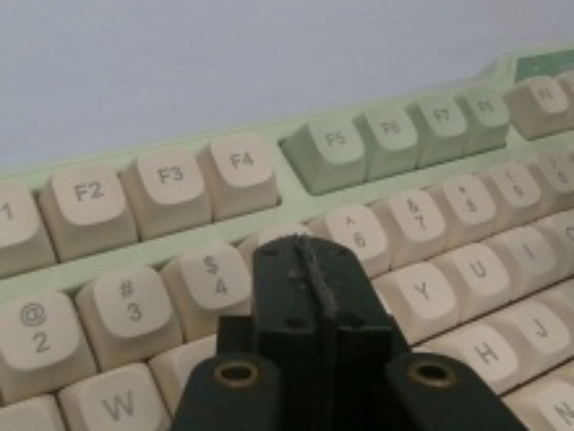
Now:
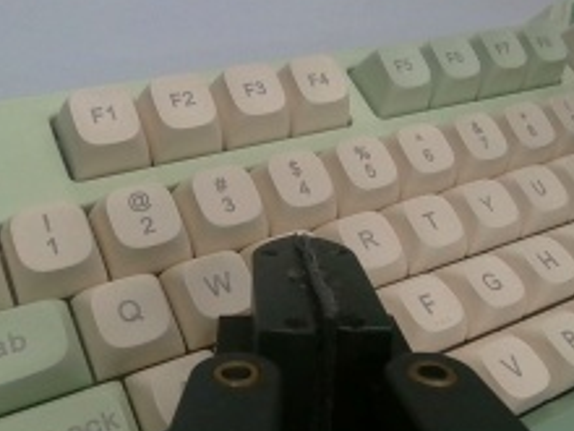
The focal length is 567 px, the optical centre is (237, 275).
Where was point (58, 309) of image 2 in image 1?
out of view
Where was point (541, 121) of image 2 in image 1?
[481, 194]
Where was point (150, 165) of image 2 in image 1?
[55, 263]
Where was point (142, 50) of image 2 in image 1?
[71, 113]
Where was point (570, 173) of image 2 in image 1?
[511, 250]
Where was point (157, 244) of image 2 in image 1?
[51, 363]
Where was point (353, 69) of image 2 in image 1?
[284, 141]
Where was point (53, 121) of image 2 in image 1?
out of view
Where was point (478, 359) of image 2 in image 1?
out of view
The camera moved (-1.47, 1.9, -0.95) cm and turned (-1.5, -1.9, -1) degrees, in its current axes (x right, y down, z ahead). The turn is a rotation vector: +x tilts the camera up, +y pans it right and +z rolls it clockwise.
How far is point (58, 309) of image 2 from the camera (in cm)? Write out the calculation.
In image 1: out of view, so can't triangulate
Depth: about 10.4 cm
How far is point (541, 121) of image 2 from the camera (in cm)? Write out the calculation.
In image 1: (481, 194)
Lens distortion: small
Corrected for the turn = (481, 194) rotated by (1.5, 1.9, 1) degrees = (506, 182)
Shift in y = 182 - 121 = 61 px
Pixels from centre = 182 - 275 = -93 px
Depth = (focal length * move down - pixels from centre * move ahead) / shift = (567 * 1.9 - (-93) * (-0.95)) / 61 = (1077.3 - 88.35) / 61 = 988.95 / 61 = 16.2 cm
